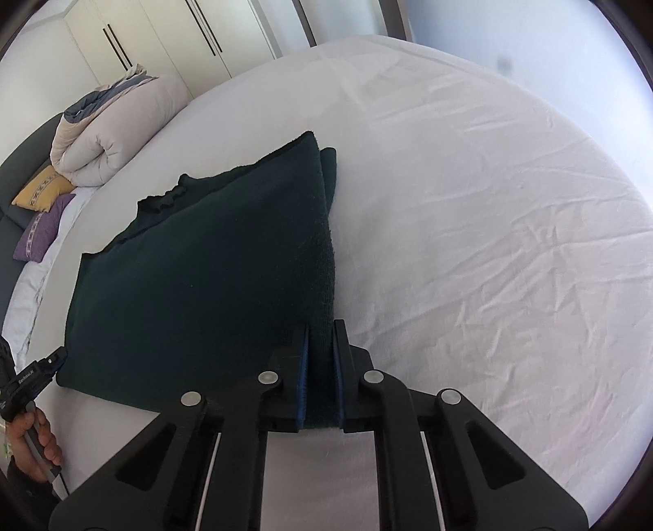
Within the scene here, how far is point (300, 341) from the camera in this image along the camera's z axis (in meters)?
0.097

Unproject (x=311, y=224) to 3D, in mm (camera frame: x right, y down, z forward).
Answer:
(-6, -27, 172)

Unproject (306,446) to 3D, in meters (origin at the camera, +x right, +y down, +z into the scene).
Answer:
(-0.007, 0.096, 0.108)

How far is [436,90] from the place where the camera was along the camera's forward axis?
26.8 centimetres

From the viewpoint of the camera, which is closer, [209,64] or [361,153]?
[361,153]

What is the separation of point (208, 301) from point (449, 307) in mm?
156

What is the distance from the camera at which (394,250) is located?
0.158m

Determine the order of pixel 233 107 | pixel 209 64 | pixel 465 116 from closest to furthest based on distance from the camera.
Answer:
pixel 465 116
pixel 233 107
pixel 209 64

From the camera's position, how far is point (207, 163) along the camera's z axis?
0.356m

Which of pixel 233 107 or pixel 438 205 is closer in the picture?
pixel 438 205

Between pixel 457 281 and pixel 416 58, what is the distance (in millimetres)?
519

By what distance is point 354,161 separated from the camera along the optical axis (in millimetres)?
225

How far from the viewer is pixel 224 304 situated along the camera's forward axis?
16.1 centimetres

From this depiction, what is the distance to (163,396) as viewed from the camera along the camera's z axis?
0.142m

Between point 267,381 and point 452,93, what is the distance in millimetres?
377

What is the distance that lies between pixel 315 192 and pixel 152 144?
94.8cm

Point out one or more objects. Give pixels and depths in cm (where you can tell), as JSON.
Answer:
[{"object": "dark green garment", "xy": [212, 278], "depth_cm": 17.5}, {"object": "yellow cushion", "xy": [42, 189]}, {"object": "bed", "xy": [489, 204], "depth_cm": 15.0}, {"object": "rolled duvet", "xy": [109, 130]}, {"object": "purple cushion", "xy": [41, 233]}]

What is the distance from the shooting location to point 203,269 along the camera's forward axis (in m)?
0.184
